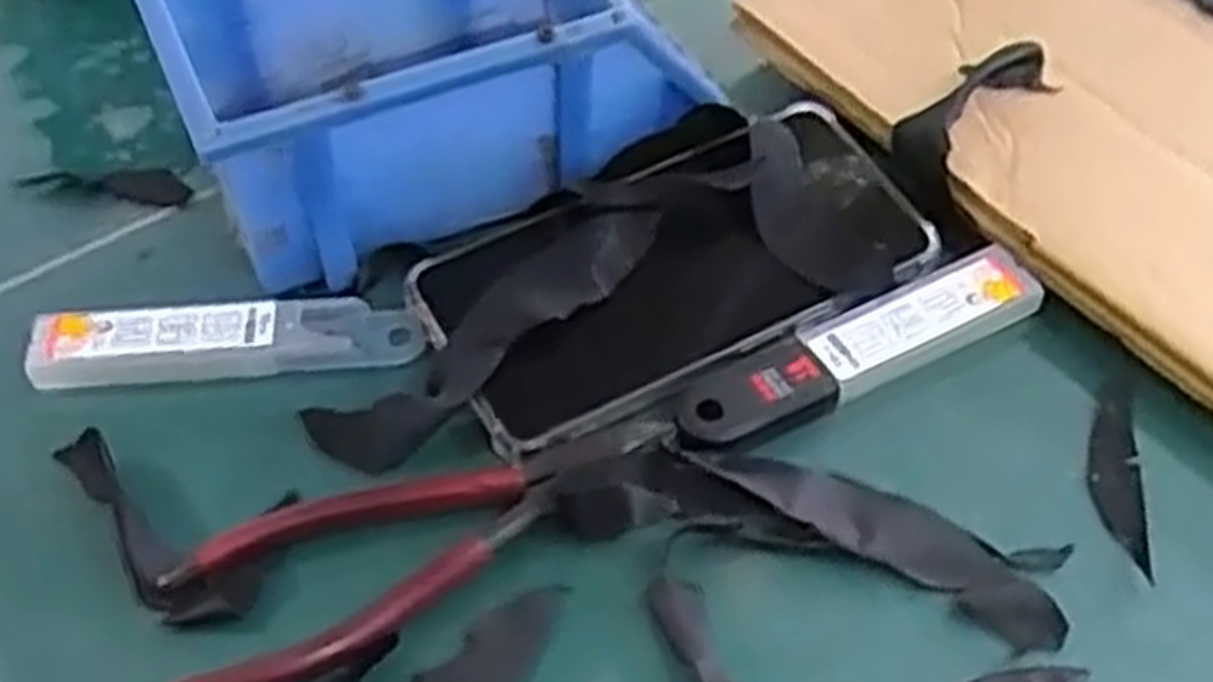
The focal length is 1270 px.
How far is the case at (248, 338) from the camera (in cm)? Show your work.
Edges: (24, 356), (420, 331)
Physical size: about 13.3 cm
Apparent size = sqrt((420 - 24)^2 + (356 - 331)^2) = 397 px
Distance from the camera = focal length * physical size / apparent size = 1270 * 13.3 / 397 = 42.5 cm
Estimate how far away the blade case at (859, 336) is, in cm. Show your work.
Edges: (679, 432), (1031, 275)
Physical size: about 12.2 cm
Apparent size = sqrt((1031 - 679)^2 + (432 - 275)^2) = 385 px
Distance from the camera = focal length * physical size / apparent size = 1270 * 12.2 / 385 = 40.2 cm
